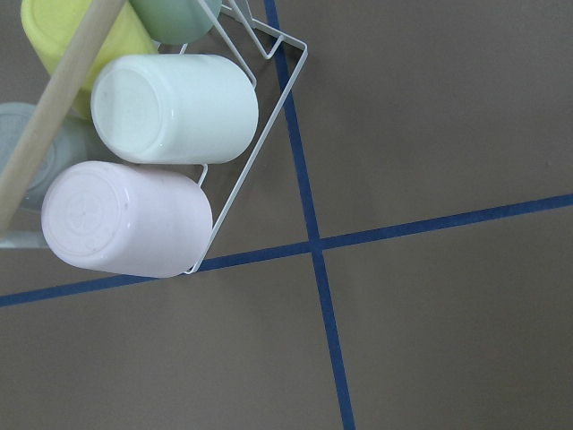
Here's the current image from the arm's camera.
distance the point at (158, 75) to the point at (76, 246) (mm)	98
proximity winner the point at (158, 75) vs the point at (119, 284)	point at (158, 75)
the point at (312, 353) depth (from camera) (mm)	361
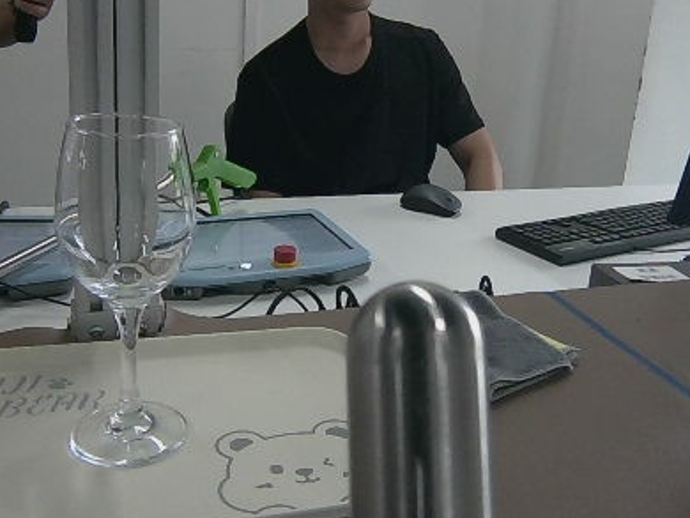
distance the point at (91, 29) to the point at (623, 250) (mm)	928
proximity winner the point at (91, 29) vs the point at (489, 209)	point at (91, 29)
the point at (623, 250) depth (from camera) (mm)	1252
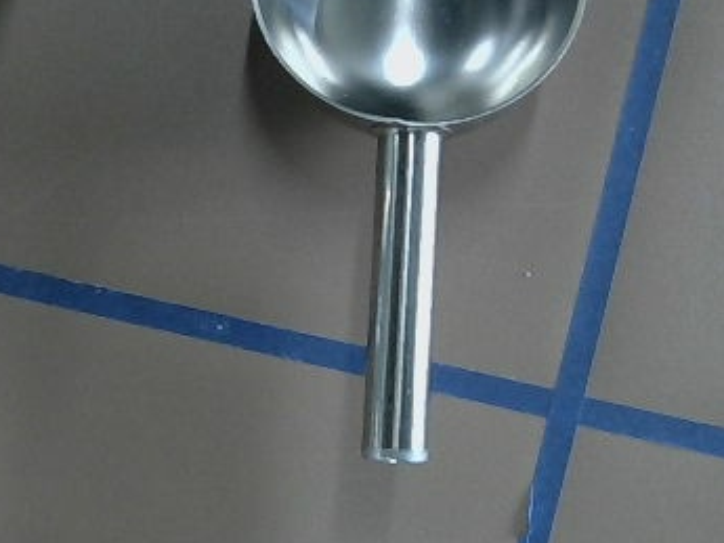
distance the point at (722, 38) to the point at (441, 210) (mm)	108
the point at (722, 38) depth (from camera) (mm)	325
